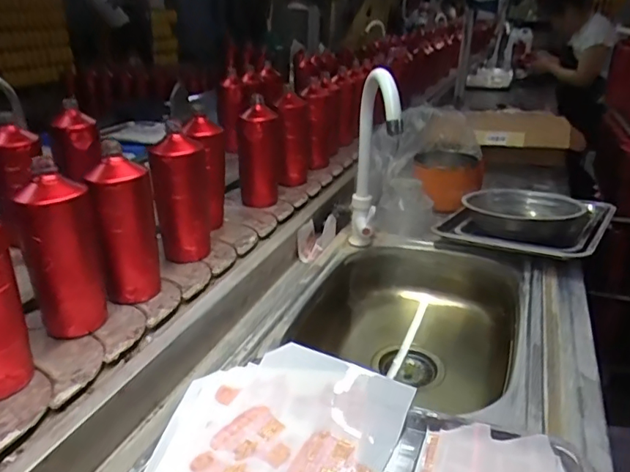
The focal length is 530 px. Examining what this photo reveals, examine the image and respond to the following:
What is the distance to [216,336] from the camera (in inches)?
29.63

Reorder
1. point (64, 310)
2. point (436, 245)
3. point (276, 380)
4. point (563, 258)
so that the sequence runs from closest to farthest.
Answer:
point (276, 380), point (64, 310), point (563, 258), point (436, 245)

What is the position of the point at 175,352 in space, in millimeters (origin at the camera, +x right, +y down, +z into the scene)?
(-170, 142, 644)

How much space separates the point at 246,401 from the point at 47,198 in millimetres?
325

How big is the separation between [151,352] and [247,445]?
0.545 feet

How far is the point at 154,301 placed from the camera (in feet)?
2.425

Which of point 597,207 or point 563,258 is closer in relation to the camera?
point 563,258

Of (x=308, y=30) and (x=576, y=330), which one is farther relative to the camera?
(x=308, y=30)

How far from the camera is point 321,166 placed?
4.478 feet

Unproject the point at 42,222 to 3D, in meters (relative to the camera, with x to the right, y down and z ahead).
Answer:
(-0.312, -0.016, 0.607)

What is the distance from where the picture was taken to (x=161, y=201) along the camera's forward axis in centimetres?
83.4

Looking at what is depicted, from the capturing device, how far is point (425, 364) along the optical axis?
77.8 cm

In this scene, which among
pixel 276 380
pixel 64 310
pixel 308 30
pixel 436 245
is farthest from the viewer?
pixel 308 30

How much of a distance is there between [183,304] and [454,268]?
1.613 ft

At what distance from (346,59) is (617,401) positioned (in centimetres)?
184.5

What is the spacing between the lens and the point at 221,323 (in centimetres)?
75.5

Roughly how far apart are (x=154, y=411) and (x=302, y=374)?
0.183 meters

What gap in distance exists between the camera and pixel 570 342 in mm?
674

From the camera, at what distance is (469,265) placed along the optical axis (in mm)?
948

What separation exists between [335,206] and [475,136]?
0.491 metres

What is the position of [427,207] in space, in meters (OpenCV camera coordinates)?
(0.218, -0.056, 1.029)

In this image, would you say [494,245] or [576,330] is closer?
[576,330]

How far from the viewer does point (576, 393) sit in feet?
1.921
